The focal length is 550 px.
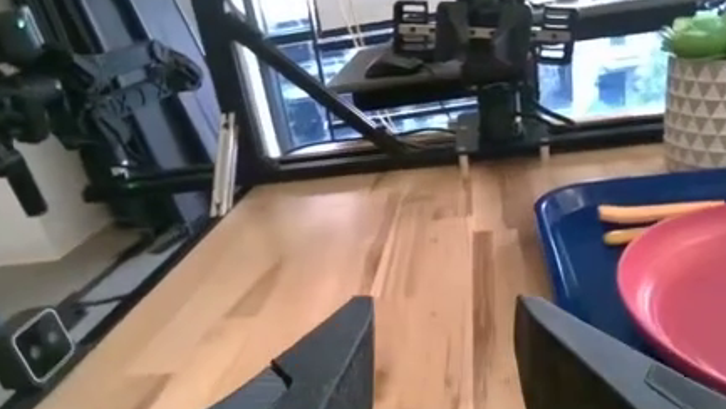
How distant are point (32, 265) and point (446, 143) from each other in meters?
2.916

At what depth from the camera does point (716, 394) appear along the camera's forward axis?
6.4 centimetres

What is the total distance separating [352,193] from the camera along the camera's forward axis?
0.716 meters

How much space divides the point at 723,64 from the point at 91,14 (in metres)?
2.704

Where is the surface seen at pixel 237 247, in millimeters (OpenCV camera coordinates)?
(-139, 48, 618)

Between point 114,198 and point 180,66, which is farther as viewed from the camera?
point 180,66

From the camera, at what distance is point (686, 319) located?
13.27 inches

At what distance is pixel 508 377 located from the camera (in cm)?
34.0

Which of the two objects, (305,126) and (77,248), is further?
(77,248)

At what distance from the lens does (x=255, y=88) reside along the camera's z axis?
788mm

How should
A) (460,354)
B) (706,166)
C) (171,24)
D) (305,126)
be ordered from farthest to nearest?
(171,24) > (305,126) > (706,166) > (460,354)

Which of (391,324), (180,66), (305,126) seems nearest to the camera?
(391,324)

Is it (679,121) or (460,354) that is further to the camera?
(679,121)

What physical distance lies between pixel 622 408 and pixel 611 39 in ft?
3.696

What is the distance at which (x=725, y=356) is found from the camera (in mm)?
300

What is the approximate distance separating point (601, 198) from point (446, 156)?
0.249 m

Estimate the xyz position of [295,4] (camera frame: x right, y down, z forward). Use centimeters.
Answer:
(-39.3, -119.5, 333.1)

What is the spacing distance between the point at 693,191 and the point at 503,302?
25.9 cm

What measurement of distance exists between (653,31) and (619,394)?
3.751 ft

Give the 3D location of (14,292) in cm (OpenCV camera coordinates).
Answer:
(-166.2, 42.4, 268.9)

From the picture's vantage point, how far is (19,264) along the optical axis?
9.946 ft

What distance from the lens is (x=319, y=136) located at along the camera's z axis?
0.860m

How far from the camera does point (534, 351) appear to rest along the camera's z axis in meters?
0.092
